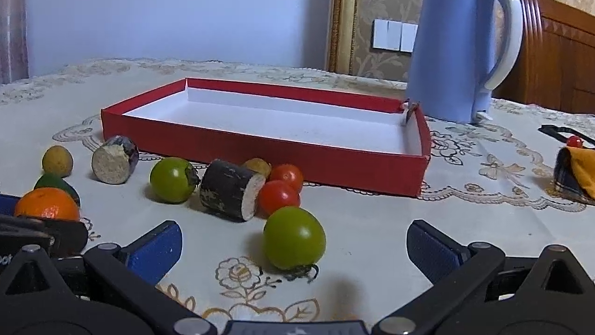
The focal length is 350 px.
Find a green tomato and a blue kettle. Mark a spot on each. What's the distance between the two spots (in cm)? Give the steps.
Green tomato: pixel (292, 232), depth: about 17.6 cm
Blue kettle: pixel (456, 69), depth: about 47.7 cm
Difference in the image plane: about 28.6 cm
Depth difference = 47.7 - 17.6 = 30.1 cm
Distance = sqrt(difference in the image plane^2 + depth difference^2) = sqrt(28.6^2 + 30.1^2) = 41.5 cm
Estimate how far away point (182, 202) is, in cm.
24.0
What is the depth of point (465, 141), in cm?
40.3
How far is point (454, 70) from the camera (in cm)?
47.8
